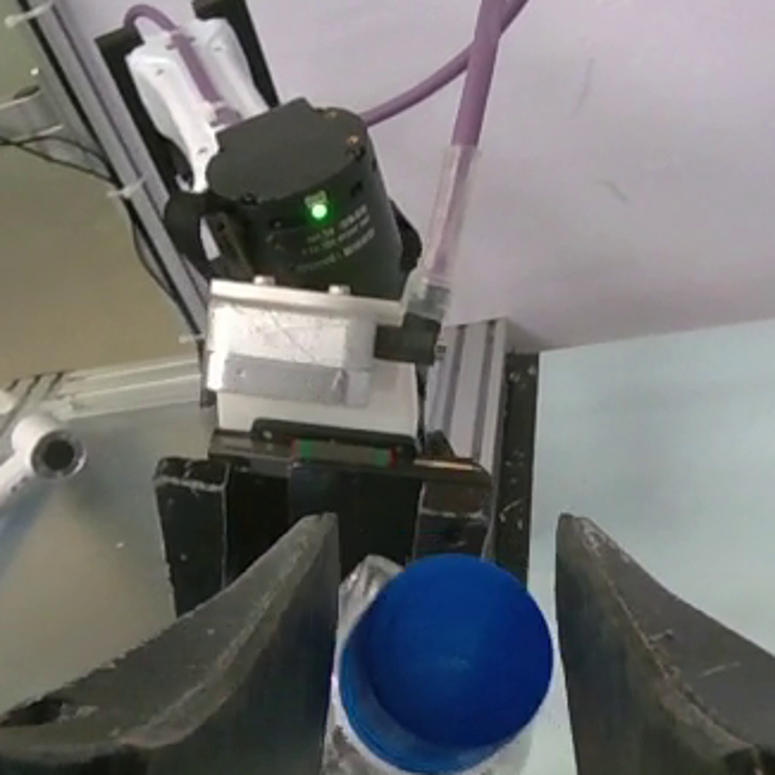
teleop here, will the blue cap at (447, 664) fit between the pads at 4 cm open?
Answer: yep
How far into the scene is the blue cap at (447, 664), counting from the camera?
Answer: ~13.2 cm
